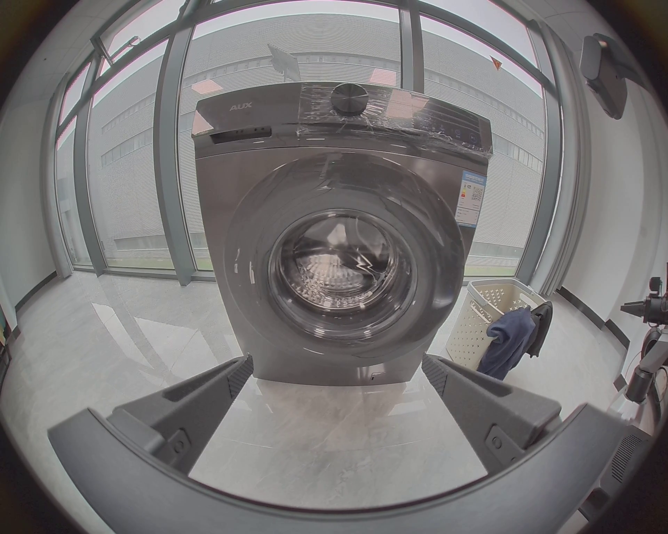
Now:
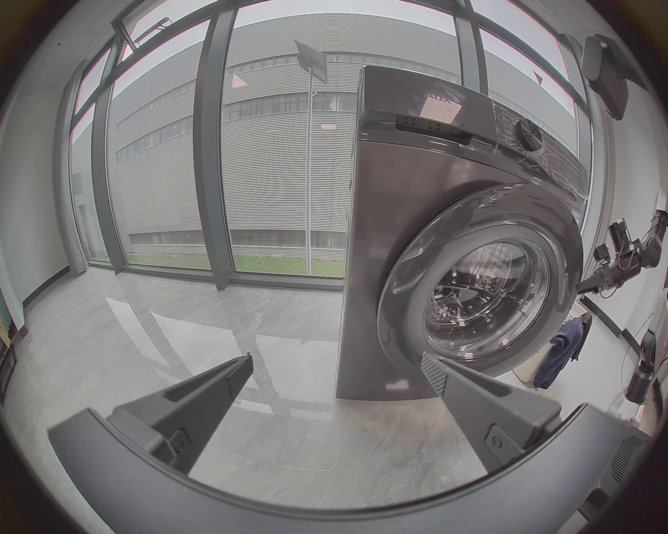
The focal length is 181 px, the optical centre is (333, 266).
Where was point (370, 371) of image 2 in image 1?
[263, 348]
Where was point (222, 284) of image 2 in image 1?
[185, 281]
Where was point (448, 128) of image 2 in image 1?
[249, 129]
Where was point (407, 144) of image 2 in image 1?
[222, 153]
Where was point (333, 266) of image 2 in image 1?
hidden
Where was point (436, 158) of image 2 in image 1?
[245, 156]
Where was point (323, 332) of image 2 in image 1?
hidden
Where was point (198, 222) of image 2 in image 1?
[164, 225]
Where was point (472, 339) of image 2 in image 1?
[356, 324]
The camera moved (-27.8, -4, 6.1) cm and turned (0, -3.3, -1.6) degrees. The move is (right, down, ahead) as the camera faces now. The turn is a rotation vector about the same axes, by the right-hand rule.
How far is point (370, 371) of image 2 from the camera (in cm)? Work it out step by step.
In image 1: (263, 348)
Lens distortion: too large to triangulate
Depth by eye ≈ 43.4 cm
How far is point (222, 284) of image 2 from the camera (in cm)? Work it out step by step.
In image 1: (185, 281)
Lens distortion: too large to triangulate
Depth by eye ≈ 108.4 cm
